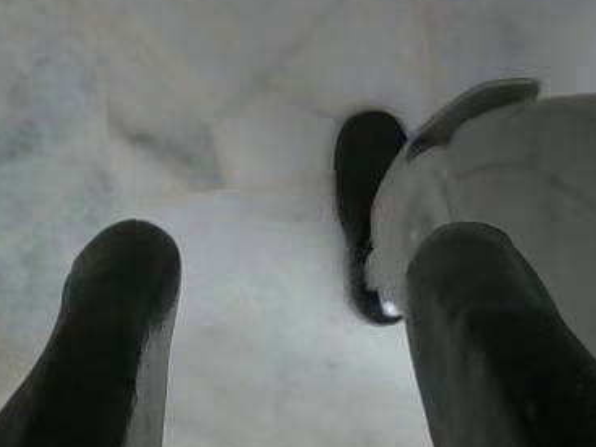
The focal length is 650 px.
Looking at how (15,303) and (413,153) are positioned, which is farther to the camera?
(15,303)

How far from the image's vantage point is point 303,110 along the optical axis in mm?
573

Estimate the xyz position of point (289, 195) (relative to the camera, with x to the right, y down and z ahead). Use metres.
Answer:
(-0.008, -0.025, 0.586)

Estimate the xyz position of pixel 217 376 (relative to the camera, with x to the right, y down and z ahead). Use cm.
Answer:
(-7.7, 14.7, 61.2)

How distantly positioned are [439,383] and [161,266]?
0.042 metres

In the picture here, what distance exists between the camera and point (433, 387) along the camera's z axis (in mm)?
94

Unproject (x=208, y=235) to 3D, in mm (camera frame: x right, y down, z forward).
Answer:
(-83, 11, 591)

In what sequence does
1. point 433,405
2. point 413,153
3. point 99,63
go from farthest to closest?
point 99,63
point 413,153
point 433,405

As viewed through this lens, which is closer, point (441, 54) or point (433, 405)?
point (433, 405)

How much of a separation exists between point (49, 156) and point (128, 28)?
0.442 feet

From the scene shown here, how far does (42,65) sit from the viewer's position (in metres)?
0.554

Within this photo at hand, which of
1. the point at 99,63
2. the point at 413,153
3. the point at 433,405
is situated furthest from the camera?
the point at 99,63

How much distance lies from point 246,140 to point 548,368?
1.701ft

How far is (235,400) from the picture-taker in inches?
24.35

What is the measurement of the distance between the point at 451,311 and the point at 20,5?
1.836ft

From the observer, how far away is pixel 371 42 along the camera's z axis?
563 mm

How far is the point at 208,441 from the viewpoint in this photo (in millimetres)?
624

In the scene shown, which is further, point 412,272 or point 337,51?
point 337,51

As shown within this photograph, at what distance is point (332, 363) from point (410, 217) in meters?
0.387

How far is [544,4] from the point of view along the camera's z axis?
22.33 inches

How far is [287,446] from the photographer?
63.1 centimetres

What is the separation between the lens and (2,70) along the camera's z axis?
55.3 cm

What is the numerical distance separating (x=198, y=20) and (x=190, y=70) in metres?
0.042
